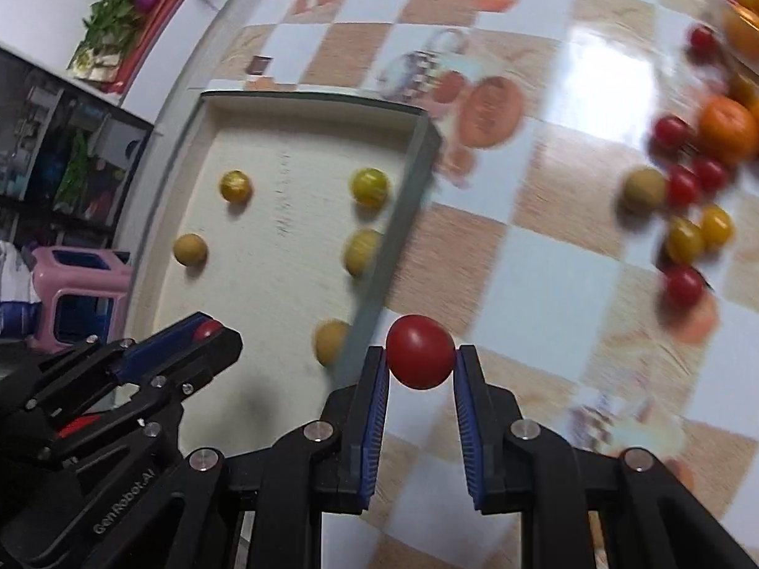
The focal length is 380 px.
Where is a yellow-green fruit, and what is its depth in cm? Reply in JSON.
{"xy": [360, 250], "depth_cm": 19.4}
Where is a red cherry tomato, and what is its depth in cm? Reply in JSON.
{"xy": [419, 344], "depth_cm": 10.9}
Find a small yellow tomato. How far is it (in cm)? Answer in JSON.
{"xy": [714, 222], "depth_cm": 14.7}
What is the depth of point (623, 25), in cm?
19.3
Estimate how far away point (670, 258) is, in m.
0.168
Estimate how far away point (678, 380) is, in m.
0.156
